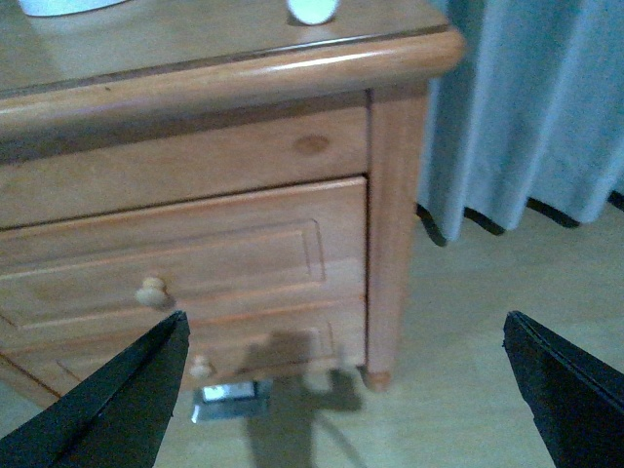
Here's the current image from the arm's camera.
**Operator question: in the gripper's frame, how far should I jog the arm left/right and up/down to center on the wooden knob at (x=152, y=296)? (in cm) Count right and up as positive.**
(-15.4, -15.3)

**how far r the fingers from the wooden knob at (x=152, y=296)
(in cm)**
29.6

